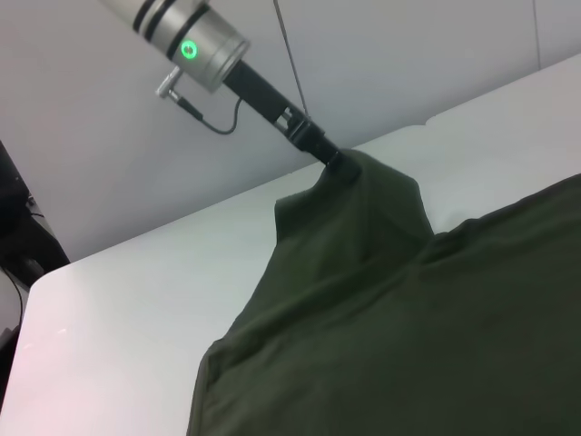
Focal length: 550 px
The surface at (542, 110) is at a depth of 74 cm.
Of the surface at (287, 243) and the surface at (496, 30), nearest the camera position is the surface at (287, 243).
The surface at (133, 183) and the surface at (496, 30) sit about 59 cm from each other.
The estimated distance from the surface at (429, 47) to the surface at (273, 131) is 26 cm.
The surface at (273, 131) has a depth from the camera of 81 cm.
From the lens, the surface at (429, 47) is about 82 cm away.
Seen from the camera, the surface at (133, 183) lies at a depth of 78 cm.
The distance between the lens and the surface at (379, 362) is 41 cm.
